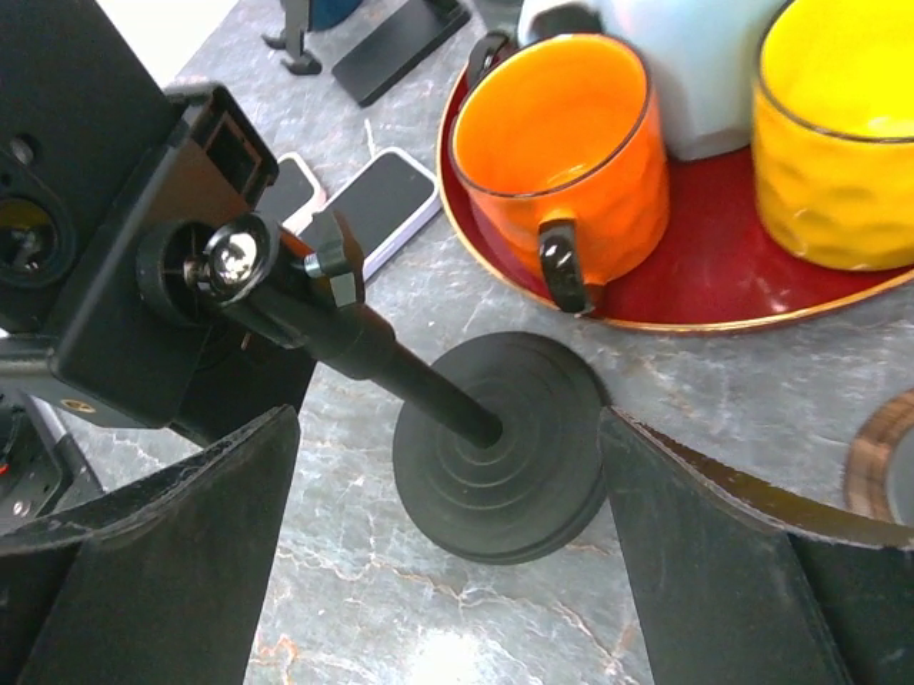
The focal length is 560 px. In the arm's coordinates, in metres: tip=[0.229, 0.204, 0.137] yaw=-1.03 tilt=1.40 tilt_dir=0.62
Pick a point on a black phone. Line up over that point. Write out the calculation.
Black phone: pixel (410, 34)
Going straight down, the gripper lands at: (558, 508)
Offset right in the image ~ -0.081 m
Offset up in the image ~ 0.382 m
Image right, in the arm's axes = (cos(yaw), sin(yaw)) = (cos(-1.03), sin(-1.03)) = (0.515, -0.857)
Image up, in the arm's axes = (-sin(yaw), cos(yaw)) = (0.857, 0.515)
Move = offset right * image right + offset up * image up = -0.081 * (0.515, -0.857) + 0.382 * (0.857, 0.515) = (0.286, 0.266) m
Goal = tip + move = (0.229, 0.204) + (0.286, 0.266) = (0.515, 0.470) m
Distance to move = sqrt(0.286**2 + 0.266**2) = 0.391 m
Lined up before the move (within 0.02 m)? 0.391 >= 0.02, so no
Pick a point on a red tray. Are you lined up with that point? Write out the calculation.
Red tray: pixel (716, 277)
Going straight down, the gripper lands at: (558, 508)
Offset right in the image ~ 0.083 m
Offset up in the image ~ 0.098 m
Image right, in the arm's axes = (cos(yaw), sin(yaw)) = (cos(-1.03), sin(-1.03)) = (0.515, -0.857)
Image up, in the arm's axes = (-sin(yaw), cos(yaw)) = (0.857, 0.515)
Move = offset right * image right + offset up * image up = 0.083 * (0.515, -0.857) + 0.098 * (0.857, 0.515) = (0.127, -0.021) m
Goal = tip + move = (0.229, 0.204) + (0.127, -0.021) = (0.356, 0.183) m
Distance to move = sqrt(0.127**2 + (-0.021)**2) = 0.129 m
Lined up (within 0.02 m)? 0.129 >= 0.02, so no
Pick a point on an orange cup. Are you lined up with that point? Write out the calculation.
Orange cup: pixel (557, 143)
Going straight down, the gripper lands at: (558, 508)
Offset right in the image ~ 0.025 m
Offset up in the image ~ 0.180 m
Image right, in the arm's axes = (cos(yaw), sin(yaw)) = (cos(-1.03), sin(-1.03)) = (0.515, -0.857)
Image up, in the arm's axes = (-sin(yaw), cos(yaw)) = (0.857, 0.515)
Move = offset right * image right + offset up * image up = 0.025 * (0.515, -0.857) + 0.180 * (0.857, 0.515) = (0.167, 0.071) m
Goal = tip + move = (0.229, 0.204) + (0.167, 0.071) = (0.396, 0.275) m
Distance to move = sqrt(0.167**2 + 0.071**2) = 0.181 m
Lined up (within 0.02 m)? 0.181 >= 0.02, so no
